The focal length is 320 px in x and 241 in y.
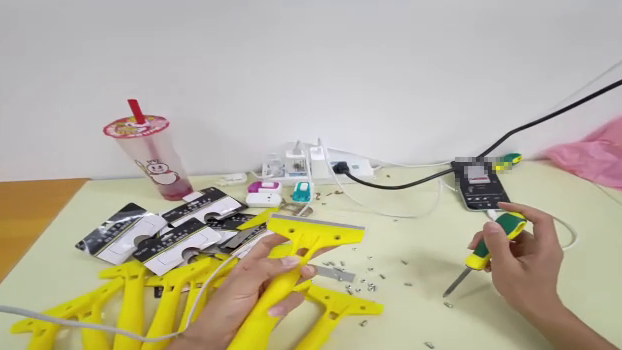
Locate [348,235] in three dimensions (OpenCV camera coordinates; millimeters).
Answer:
(39, 83, 313)

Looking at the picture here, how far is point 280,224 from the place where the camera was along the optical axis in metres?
0.32

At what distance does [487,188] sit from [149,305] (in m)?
0.60

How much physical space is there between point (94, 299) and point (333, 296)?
0.31 metres

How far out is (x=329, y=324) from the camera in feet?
1.10

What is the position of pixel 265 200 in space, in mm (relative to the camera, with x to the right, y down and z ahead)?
(-81, 62, 566)

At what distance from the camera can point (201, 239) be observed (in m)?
0.47

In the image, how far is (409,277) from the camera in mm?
411

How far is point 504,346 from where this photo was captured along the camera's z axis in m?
0.31

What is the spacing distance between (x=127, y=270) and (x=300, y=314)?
26.4cm

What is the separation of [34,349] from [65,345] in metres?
0.03

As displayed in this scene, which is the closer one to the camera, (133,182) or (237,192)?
(237,192)

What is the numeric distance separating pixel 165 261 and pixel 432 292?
0.38 metres

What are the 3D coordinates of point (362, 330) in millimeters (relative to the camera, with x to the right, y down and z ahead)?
(62, 245, 334)

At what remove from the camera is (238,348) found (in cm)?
24.9

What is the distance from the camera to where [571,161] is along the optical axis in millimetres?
642

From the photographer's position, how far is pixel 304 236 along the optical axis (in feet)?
1.02

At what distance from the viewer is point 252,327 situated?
0.26 meters

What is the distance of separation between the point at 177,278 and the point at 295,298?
22.4 cm
